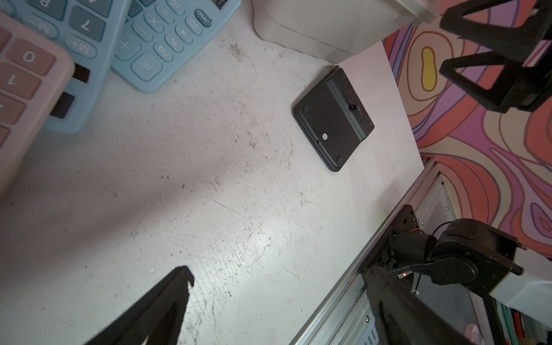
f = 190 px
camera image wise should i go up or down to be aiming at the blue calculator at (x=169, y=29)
up
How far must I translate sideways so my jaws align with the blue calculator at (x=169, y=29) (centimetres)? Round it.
10 cm left
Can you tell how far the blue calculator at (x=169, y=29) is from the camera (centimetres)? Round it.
19 cm
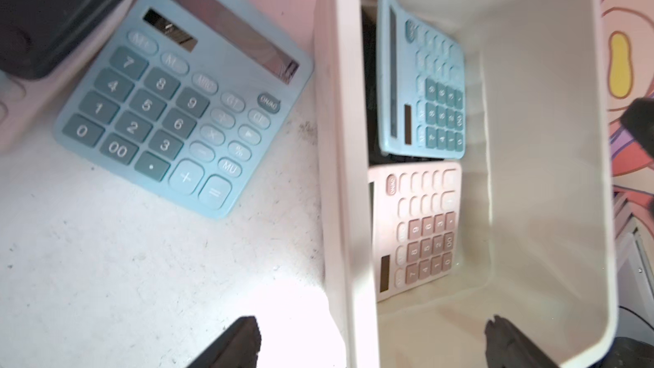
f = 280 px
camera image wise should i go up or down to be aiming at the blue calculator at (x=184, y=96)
up
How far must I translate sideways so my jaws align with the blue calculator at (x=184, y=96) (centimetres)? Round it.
13 cm left
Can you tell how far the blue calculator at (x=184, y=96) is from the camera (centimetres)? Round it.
20 cm
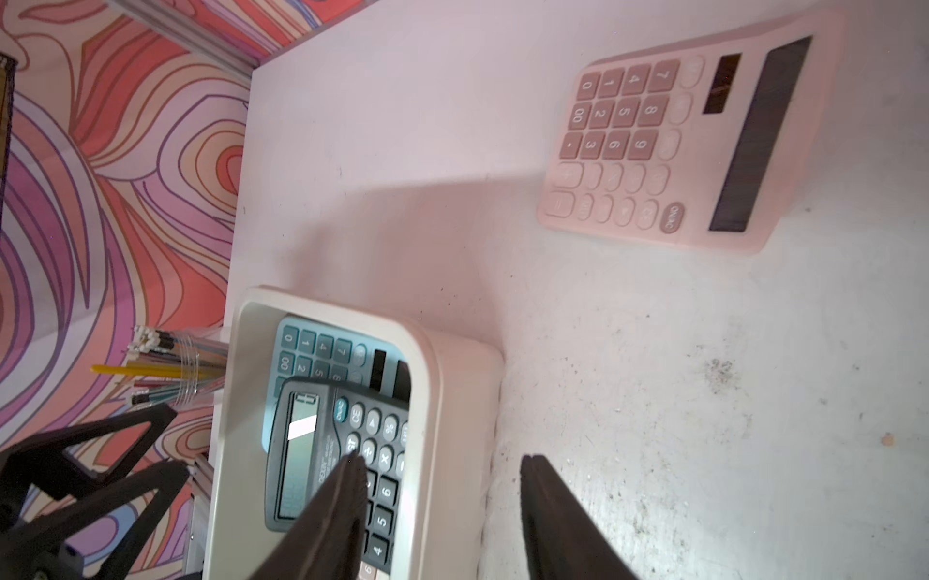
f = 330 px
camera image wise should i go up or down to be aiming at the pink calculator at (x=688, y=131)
up
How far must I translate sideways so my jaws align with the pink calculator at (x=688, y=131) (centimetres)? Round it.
15 cm right
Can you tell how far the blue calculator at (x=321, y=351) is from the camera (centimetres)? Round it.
29 cm
